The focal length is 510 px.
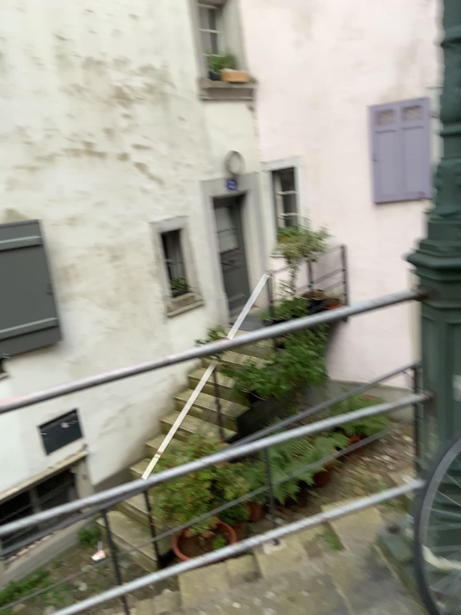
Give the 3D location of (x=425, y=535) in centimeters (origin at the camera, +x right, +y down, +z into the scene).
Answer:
(63, 74, 165)

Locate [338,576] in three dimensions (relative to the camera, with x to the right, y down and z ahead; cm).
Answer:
(36, 90, 169)

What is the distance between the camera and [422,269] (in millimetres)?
1354

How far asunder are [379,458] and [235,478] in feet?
4.14

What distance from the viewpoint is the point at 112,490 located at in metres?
1.44

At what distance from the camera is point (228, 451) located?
5.33ft

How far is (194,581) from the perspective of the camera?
3.35 metres

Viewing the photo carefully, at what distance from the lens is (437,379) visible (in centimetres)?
145

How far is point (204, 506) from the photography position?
420 cm

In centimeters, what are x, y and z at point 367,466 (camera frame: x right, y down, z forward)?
(106, 125, 396)

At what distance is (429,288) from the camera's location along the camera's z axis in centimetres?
136

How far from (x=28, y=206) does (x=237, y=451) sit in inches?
160

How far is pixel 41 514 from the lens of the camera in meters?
1.31

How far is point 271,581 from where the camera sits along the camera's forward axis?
173cm

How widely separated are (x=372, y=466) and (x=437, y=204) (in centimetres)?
304
